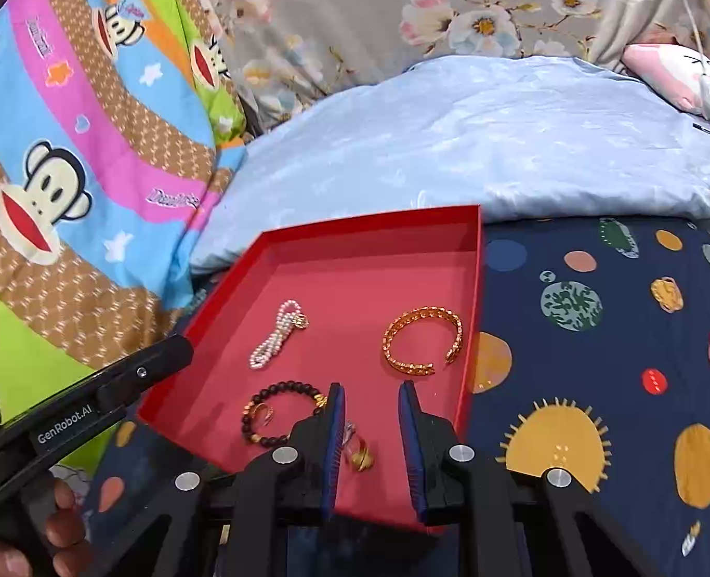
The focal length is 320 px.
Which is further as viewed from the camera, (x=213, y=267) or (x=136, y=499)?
(x=213, y=267)

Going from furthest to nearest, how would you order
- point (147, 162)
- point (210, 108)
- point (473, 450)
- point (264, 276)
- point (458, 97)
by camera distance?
point (210, 108)
point (458, 97)
point (147, 162)
point (264, 276)
point (473, 450)

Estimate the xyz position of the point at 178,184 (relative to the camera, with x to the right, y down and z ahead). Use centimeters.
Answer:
(-33.7, -20.3, 52.7)

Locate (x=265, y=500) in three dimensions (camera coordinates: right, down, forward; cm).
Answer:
(-2.0, 4.6, 5.8)

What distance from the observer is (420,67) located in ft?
2.694

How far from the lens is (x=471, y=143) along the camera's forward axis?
15.15 inches

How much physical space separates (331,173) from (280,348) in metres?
0.279

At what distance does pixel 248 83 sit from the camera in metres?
0.863

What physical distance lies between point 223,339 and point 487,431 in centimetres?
25.4

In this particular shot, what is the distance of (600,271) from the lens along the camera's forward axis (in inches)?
8.48

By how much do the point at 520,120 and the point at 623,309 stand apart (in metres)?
0.380

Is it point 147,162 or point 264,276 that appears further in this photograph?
point 147,162

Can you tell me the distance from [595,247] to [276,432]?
0.315 meters

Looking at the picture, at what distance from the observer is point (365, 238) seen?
314 mm

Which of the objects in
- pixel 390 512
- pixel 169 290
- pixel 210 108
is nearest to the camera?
pixel 390 512

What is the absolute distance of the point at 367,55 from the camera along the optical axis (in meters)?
0.832

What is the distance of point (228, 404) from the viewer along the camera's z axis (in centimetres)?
24.9

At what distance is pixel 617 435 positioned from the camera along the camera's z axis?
0.126 meters

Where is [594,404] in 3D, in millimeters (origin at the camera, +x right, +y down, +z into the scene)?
(145, 68, 146)

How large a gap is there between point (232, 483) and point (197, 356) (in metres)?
0.236

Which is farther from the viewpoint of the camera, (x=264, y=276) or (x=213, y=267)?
(x=213, y=267)

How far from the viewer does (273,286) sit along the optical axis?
35.2 centimetres

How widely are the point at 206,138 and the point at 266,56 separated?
0.490 meters
